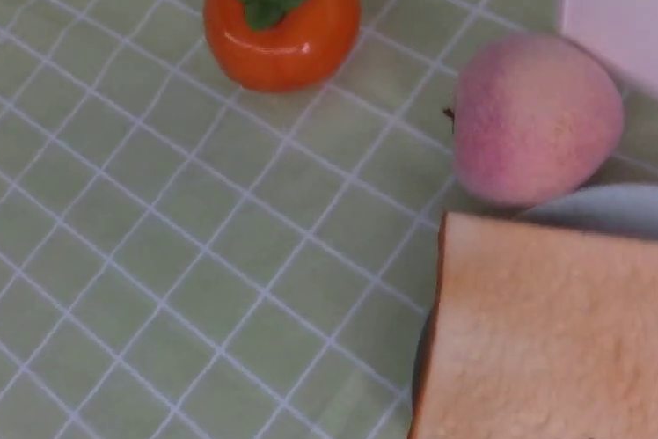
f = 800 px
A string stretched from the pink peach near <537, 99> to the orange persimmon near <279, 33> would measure 15 centimetres.
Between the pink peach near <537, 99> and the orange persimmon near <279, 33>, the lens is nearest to the pink peach.
